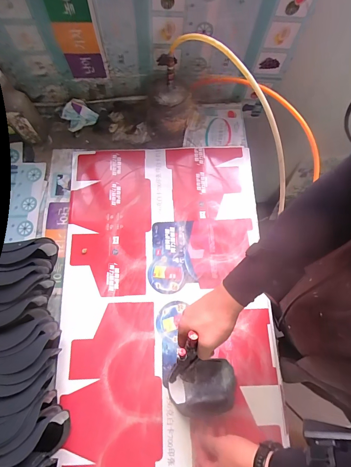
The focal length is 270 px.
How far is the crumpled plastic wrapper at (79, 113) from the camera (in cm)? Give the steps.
Edge pixels: (66, 103), (93, 125)
Real size across the view ≈ 9.5 cm
Apparent size = sqrt((93 - 66)^2 + (125 - 103)^2) = 35 px
Distance = focal length * real size / apparent size = 270 * 9.5 / 35 = 73.3 cm
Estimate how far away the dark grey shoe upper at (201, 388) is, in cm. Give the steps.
Edge pixels: (167, 388), (235, 388)
Real size across the view ≈ 13.7 cm
Apparent size = 235 - 167 = 68 px
Distance = focal length * real size / apparent size = 270 * 13.7 / 68 = 54.4 cm
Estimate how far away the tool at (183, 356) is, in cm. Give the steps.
Edge pixels: (196, 333), (171, 383)
Real size across the view ≈ 8.6 cm
Apparent size = sqrt((196 - 171)^2 + (383 - 333)^2) = 56 px
Distance = focal length * real size / apparent size = 270 * 8.6 / 56 = 41.5 cm
